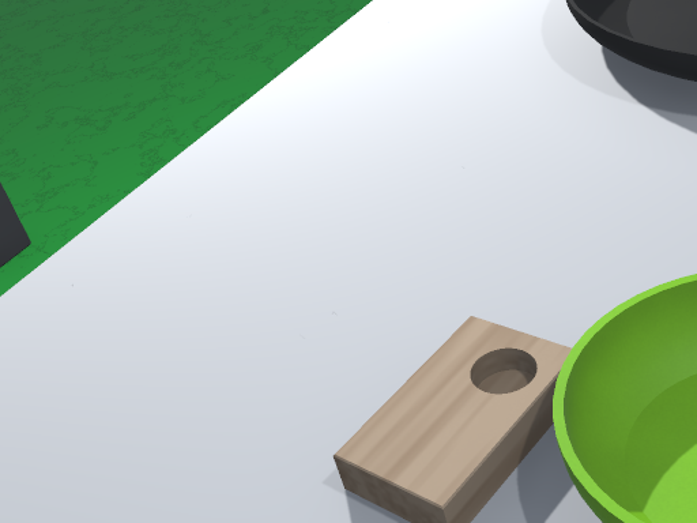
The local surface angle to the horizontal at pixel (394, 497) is 90 deg.
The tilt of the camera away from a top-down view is 57 deg.
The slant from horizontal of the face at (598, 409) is 48 deg.
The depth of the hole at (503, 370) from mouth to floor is 9 mm.
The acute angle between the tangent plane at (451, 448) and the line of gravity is 90 deg.
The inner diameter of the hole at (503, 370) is 20 mm.
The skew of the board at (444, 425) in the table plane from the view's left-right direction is 49 deg.
